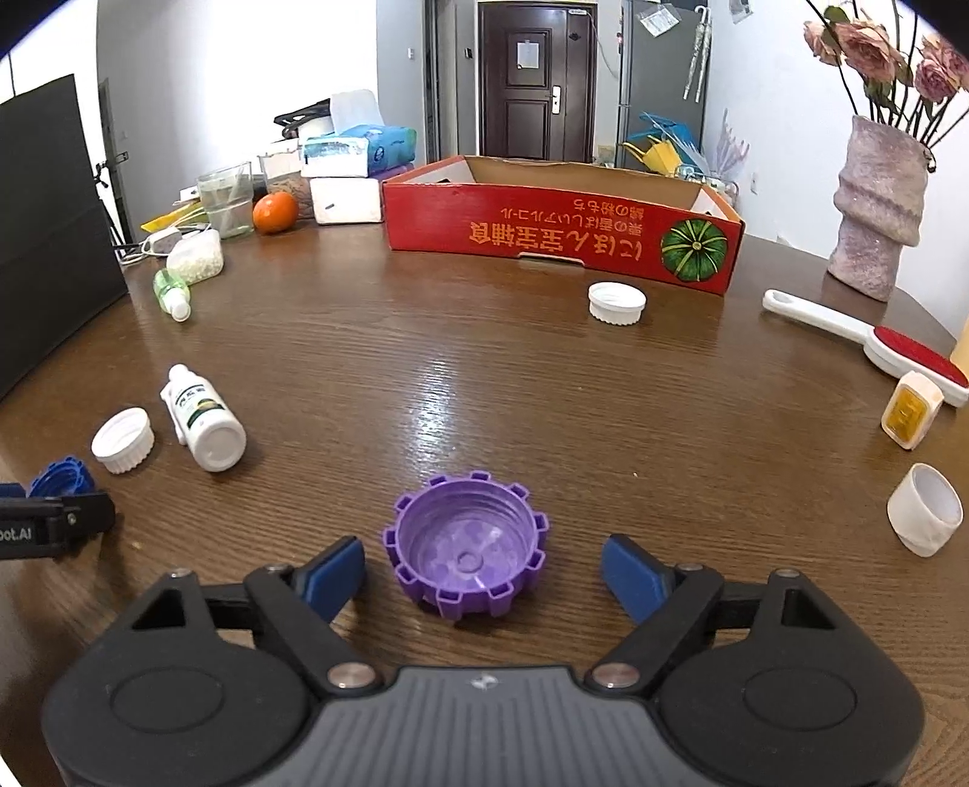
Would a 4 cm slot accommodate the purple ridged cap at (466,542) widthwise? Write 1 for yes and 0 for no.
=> 0
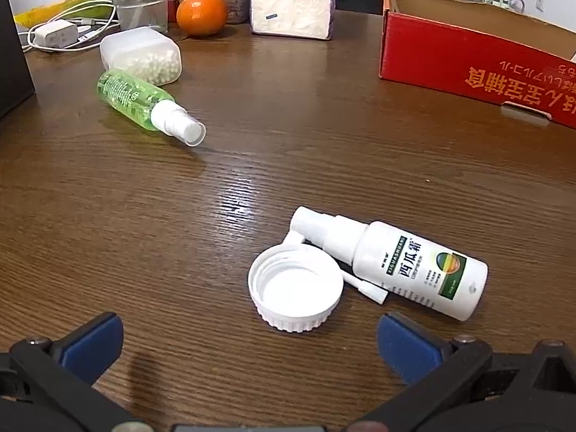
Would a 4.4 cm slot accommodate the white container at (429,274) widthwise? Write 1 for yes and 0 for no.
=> 1
